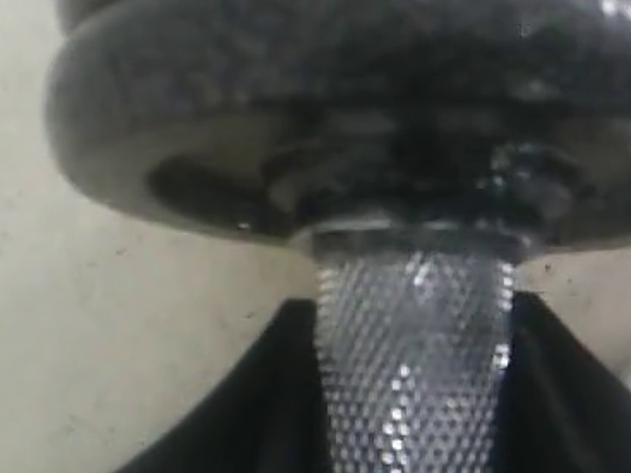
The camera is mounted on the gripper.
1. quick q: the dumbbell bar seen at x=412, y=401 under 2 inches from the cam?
No
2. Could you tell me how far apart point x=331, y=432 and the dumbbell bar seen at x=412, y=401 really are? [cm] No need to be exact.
Roughly 1 centimeter
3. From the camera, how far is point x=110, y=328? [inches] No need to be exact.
Roughly 7 inches
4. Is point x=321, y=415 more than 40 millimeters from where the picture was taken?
Yes
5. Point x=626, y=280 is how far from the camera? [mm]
Roughly 155 millimeters
